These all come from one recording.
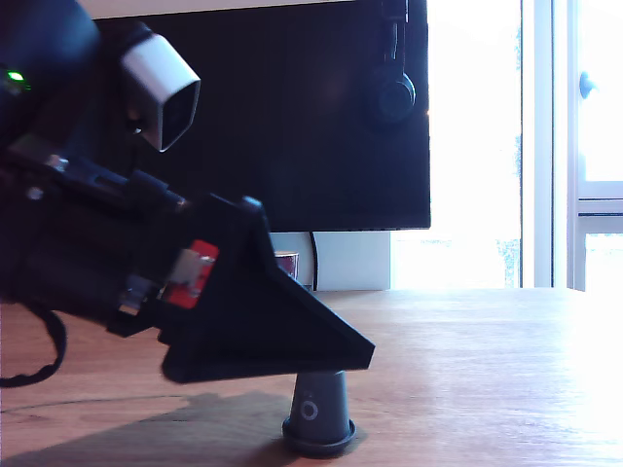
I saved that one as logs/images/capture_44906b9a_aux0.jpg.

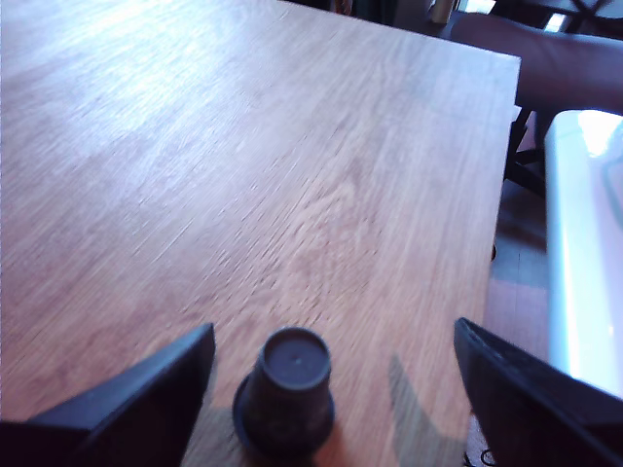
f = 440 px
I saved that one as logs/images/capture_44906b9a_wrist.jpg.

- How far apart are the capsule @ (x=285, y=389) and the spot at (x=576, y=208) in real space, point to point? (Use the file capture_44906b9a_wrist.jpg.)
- Approx. 227 mm
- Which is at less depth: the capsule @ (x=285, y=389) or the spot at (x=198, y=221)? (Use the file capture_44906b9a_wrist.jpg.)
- The capsule @ (x=285, y=389)
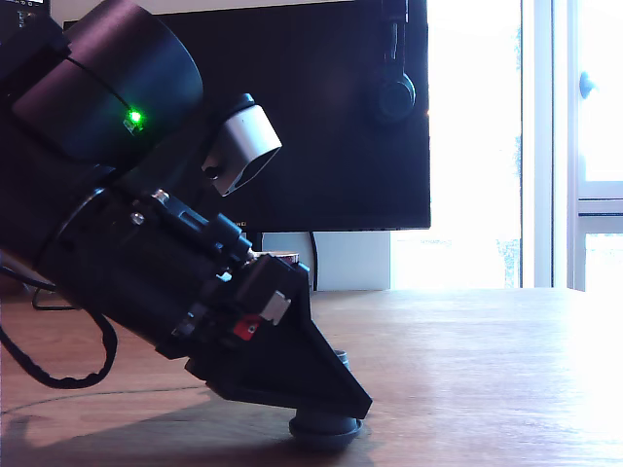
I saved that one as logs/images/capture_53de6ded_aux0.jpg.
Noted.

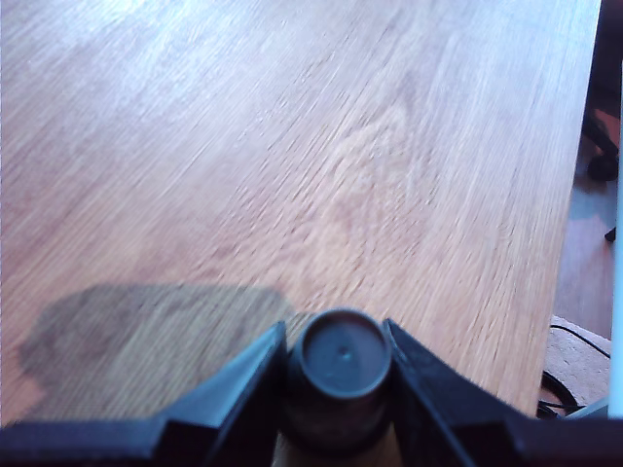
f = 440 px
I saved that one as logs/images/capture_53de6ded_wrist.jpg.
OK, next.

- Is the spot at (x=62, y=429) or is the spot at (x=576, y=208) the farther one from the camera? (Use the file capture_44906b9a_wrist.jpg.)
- The spot at (x=576, y=208)
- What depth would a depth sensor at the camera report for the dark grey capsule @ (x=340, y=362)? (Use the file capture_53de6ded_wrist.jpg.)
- Approx. 105 mm
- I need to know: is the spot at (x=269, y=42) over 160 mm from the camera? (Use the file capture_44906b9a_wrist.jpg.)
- Yes
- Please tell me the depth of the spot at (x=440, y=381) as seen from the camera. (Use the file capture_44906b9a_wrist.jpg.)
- Approx. 180 mm
